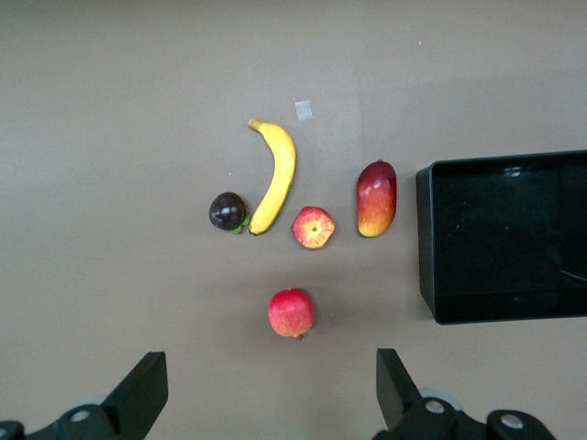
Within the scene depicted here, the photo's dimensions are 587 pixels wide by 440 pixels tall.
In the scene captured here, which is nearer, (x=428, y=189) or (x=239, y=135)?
(x=428, y=189)

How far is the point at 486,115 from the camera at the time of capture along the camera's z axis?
0.576 meters

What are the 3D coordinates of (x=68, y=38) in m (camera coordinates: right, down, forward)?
(-0.377, -0.308, 0.583)

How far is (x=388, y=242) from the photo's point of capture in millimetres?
610

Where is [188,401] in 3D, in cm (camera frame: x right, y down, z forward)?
(-20.0, 32.9, 65.5)

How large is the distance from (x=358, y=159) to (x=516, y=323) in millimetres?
399

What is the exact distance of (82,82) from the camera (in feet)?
1.938

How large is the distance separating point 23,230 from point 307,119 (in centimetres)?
53.9

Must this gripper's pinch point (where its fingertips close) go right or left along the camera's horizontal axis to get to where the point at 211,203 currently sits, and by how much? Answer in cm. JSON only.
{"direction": "left", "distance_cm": 12.7}

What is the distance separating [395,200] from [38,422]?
0.779m

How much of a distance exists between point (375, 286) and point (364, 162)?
214mm

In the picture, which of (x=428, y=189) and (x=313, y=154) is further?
(x=313, y=154)

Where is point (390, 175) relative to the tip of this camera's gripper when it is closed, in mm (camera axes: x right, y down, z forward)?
(156, -137, 386)

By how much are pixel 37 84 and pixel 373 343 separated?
72.8cm

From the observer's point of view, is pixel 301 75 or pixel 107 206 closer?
pixel 301 75

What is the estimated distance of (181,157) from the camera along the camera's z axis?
601 millimetres

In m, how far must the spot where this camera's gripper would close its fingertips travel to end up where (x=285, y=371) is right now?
0.519

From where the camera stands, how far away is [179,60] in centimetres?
58.0

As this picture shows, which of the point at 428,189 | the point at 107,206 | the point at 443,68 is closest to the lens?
the point at 428,189

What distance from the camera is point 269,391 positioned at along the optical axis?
2.121ft

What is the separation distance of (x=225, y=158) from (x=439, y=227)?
1.255ft

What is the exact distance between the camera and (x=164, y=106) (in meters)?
0.591

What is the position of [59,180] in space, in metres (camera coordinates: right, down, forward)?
(-0.413, -0.076, 0.613)

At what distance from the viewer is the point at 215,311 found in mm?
632

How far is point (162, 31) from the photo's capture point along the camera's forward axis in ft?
1.888

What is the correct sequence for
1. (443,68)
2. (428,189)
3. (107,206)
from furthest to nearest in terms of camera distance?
(107,206)
(443,68)
(428,189)

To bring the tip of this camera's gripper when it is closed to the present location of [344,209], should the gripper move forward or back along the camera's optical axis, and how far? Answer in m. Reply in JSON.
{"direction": "forward", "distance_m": 0.442}
